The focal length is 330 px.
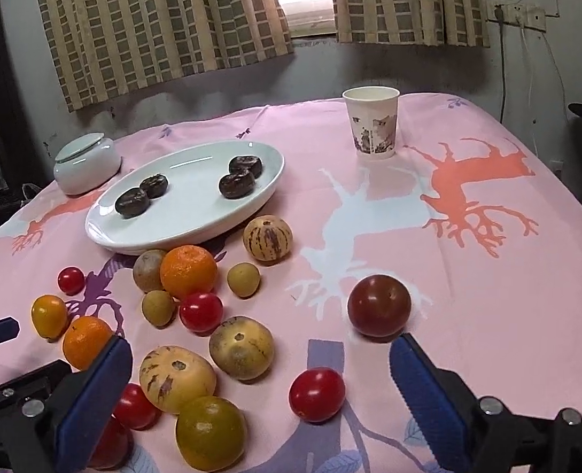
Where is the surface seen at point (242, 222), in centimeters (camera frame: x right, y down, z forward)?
(-5.0, -1.5, 33.9)

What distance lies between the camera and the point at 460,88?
3.062 feet

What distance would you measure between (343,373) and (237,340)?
0.068 meters

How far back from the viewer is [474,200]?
28.5 cm

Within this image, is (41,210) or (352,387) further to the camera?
(41,210)

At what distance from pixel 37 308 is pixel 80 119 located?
1303 mm

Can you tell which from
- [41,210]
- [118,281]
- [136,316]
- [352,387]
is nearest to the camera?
[352,387]

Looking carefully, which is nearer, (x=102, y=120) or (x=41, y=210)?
(x=41, y=210)

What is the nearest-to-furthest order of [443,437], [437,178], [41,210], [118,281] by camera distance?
[443,437] → [118,281] → [437,178] → [41,210]

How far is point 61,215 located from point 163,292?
1.170ft

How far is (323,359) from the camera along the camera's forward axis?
0.199 metres

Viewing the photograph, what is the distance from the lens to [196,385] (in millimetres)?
166

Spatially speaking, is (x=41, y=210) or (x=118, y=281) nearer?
(x=118, y=281)

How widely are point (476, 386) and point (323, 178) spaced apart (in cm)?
28.8

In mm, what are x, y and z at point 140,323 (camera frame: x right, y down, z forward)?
(-123, 72, 243)

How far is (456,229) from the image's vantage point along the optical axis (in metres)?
0.262

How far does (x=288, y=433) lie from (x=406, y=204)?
9.22 inches

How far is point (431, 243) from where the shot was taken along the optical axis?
25.8 cm

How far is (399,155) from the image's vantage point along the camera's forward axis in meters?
0.400

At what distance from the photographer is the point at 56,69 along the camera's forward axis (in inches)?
37.17

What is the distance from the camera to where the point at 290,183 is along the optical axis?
1.281 ft

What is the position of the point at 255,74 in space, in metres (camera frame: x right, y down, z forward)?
(-0.111, -0.553, 1.023)

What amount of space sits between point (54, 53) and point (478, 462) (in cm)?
150.3
